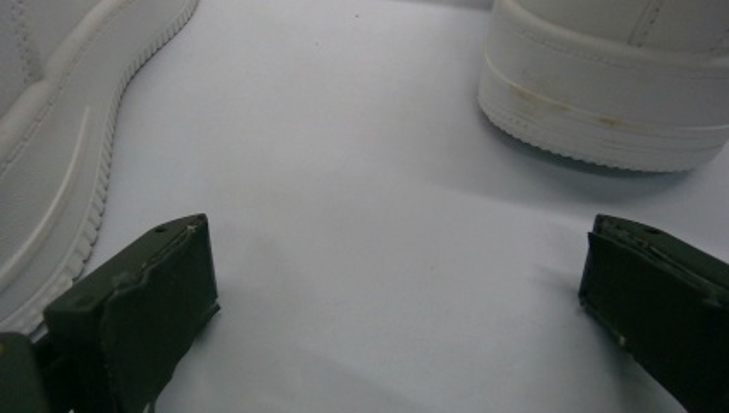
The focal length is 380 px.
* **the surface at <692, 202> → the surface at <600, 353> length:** 7.1 cm
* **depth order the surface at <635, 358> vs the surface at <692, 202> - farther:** the surface at <692, 202>
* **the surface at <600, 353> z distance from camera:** 8.5 cm
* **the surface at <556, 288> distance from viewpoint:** 10.0 cm
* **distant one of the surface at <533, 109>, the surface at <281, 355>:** the surface at <533, 109>
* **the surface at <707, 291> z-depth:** 5.8 cm
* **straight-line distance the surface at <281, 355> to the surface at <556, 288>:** 7.4 cm
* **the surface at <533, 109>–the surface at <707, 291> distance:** 7.3 cm
